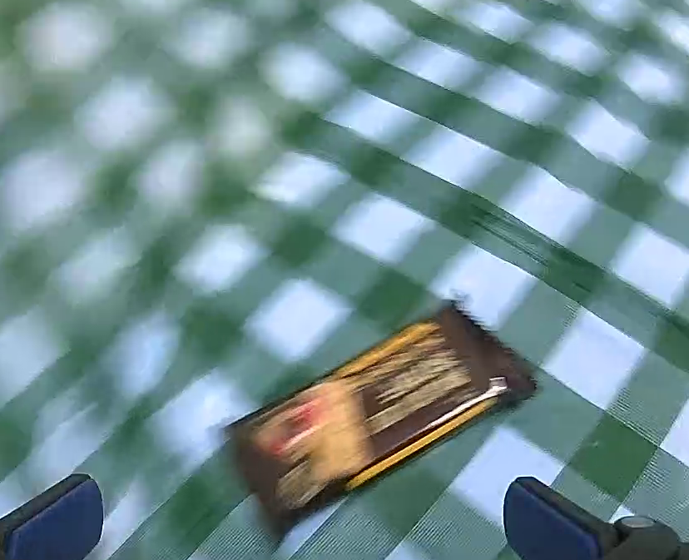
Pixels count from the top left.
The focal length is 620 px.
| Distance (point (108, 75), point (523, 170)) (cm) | 22 |
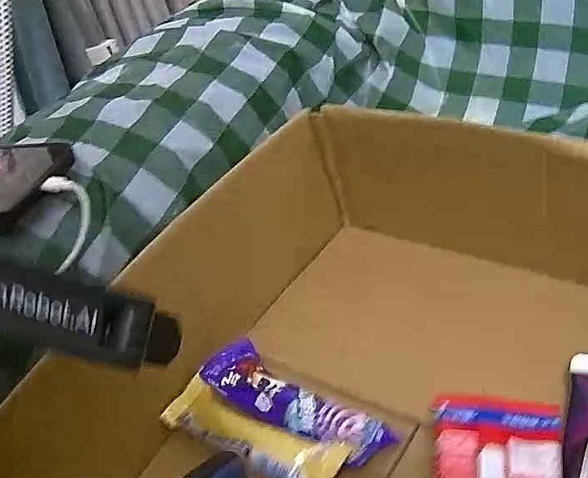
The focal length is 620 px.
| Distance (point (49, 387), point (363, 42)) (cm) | 45 |
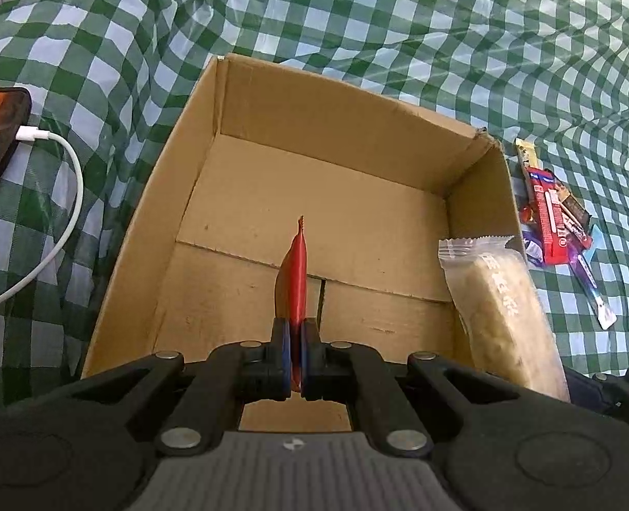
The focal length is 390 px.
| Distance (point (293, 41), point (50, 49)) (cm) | 36 |
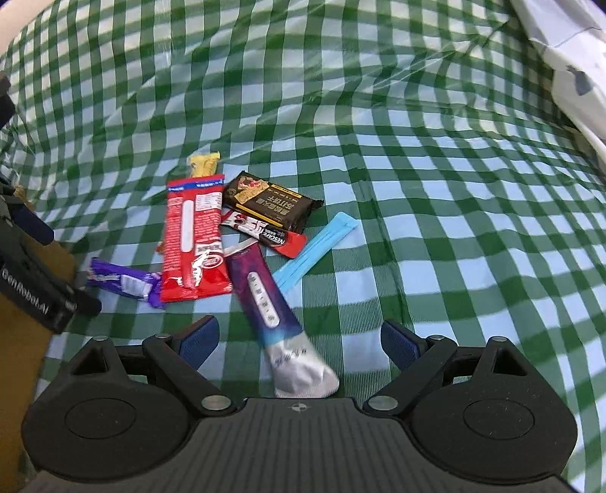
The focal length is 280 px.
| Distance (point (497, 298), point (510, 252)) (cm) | 6 |
